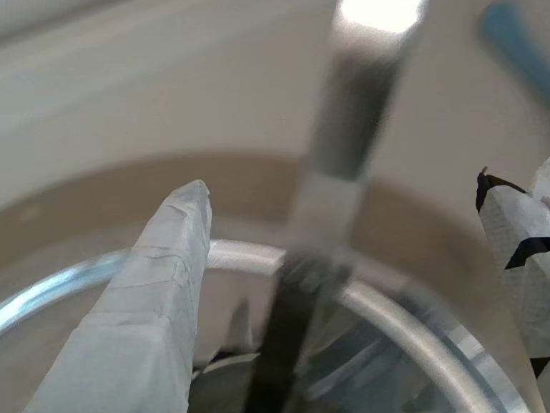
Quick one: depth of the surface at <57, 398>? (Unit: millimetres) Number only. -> 67
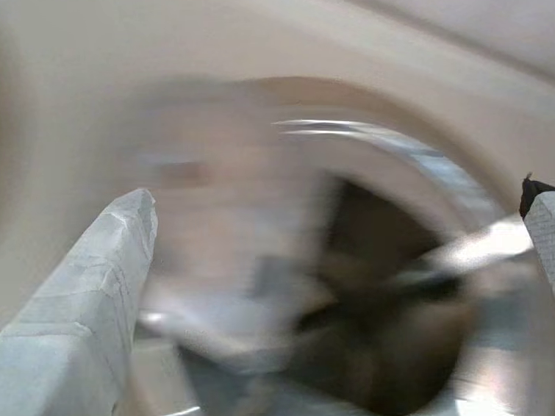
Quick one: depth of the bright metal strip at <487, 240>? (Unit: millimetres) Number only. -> 309
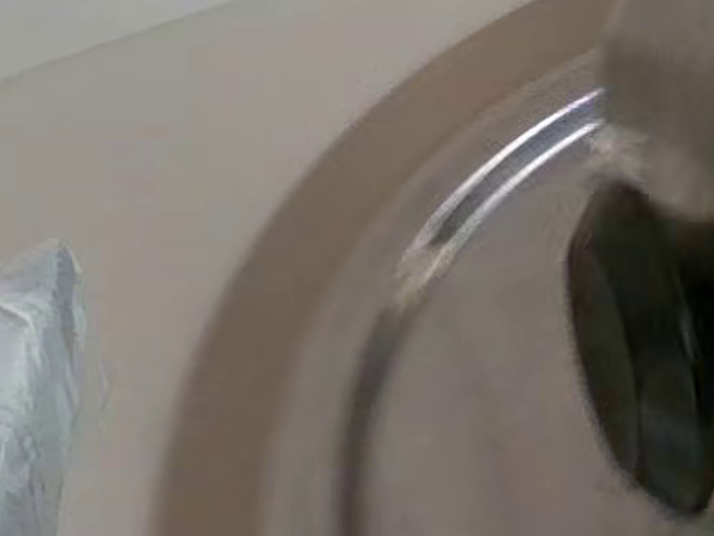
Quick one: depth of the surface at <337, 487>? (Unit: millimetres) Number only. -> 216
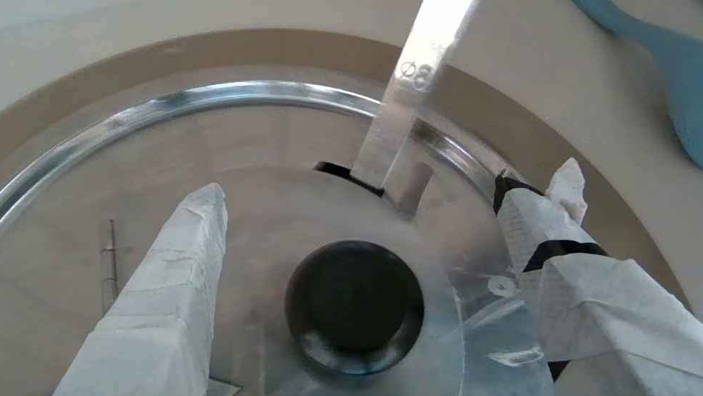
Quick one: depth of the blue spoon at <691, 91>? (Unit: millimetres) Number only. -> 228
